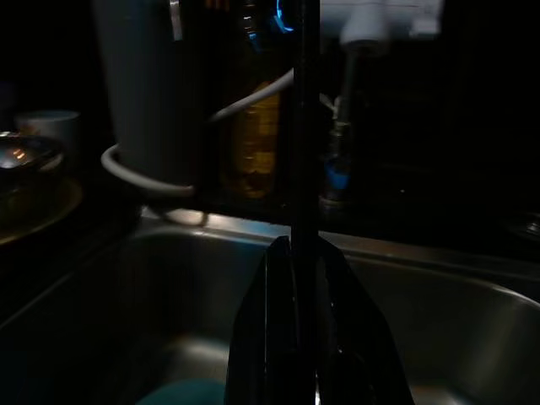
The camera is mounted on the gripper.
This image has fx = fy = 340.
Between the spot at x=322, y=283 and the spot at x=132, y=346, what's the distance?
(A) 107.9 cm
(B) 42.5 cm
(C) 67.7 cm
(D) 171.9 cm
B
Find the distance between the spot at x=532, y=303 and the camera.
(A) 47.8 cm
(B) 32.5 cm
B
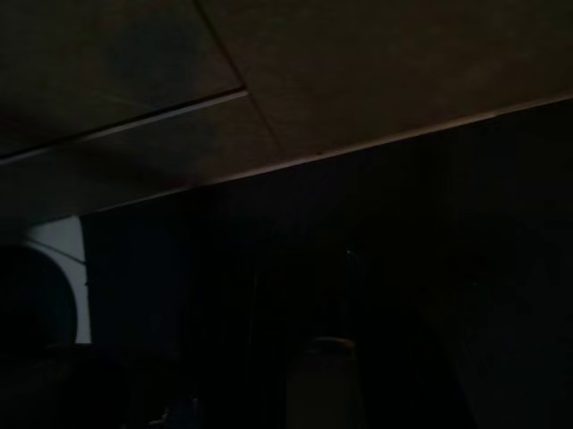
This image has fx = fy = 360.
Between the spot at x=158, y=37 and the spot at x=57, y=252, what's the distance?
(A) 61.9 cm
(B) 91.2 cm
A
Find the distance between the spot at x=222, y=85 and the camera.
(A) 10.1 cm
(B) 15.2 cm
(C) 22.9 cm
(D) 34.5 cm
D
